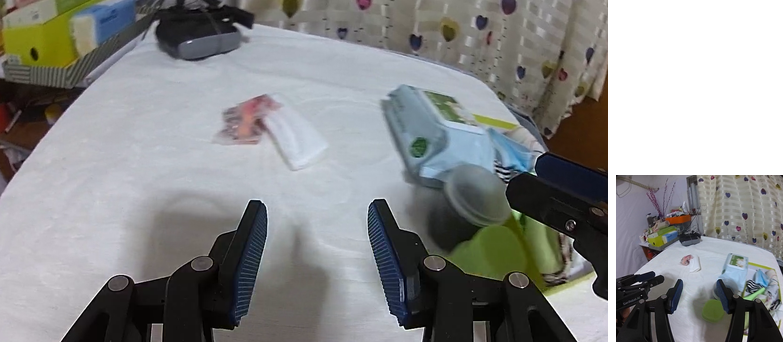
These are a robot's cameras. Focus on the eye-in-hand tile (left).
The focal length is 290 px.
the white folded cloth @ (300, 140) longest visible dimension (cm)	7.2
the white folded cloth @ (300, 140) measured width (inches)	1.7
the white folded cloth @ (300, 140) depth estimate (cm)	29.4
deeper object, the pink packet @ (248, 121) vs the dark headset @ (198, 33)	dark headset
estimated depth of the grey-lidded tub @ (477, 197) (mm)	219
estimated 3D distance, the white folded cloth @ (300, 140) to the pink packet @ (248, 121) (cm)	5.6
